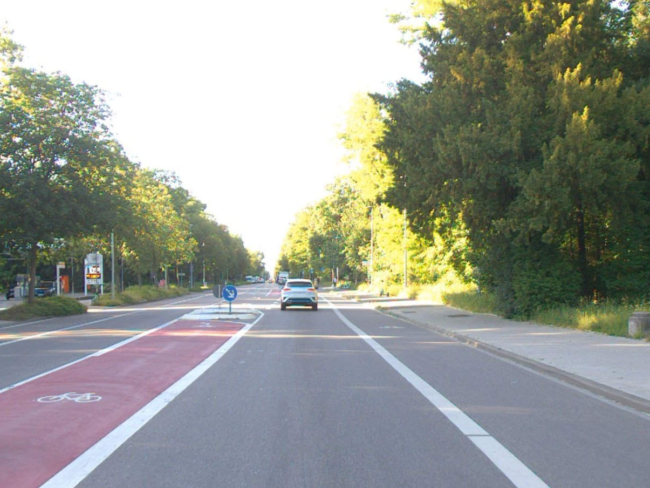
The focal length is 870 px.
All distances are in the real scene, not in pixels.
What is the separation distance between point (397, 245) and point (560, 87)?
164ft

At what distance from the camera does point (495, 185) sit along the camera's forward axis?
964 inches

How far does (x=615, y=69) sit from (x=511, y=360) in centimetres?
1469

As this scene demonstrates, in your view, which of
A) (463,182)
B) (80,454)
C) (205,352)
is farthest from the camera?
(463,182)

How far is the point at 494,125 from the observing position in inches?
985

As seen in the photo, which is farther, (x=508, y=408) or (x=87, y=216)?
(x=87, y=216)

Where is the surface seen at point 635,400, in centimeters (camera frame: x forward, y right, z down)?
(1065, 385, 185)

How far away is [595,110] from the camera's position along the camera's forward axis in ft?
81.9

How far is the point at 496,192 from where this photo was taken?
2802 cm

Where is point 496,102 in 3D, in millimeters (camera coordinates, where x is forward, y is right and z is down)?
(26412, 5208, -4089)

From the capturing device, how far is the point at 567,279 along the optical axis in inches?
1075

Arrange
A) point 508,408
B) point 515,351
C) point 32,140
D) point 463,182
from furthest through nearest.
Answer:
point 32,140
point 463,182
point 515,351
point 508,408

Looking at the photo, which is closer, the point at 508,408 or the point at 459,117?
the point at 508,408

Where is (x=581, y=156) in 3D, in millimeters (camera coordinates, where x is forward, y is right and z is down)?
(23394, 6921, -2255)

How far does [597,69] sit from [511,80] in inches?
140

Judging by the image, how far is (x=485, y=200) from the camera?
83.6 ft

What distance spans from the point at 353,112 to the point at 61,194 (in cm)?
4146

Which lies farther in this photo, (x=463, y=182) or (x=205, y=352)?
(x=463, y=182)

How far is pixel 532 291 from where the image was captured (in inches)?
1065

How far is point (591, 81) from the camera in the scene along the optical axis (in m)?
27.5

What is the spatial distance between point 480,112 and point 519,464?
2105 centimetres

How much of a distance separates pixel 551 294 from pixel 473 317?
321 cm

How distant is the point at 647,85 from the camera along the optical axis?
89.0 feet
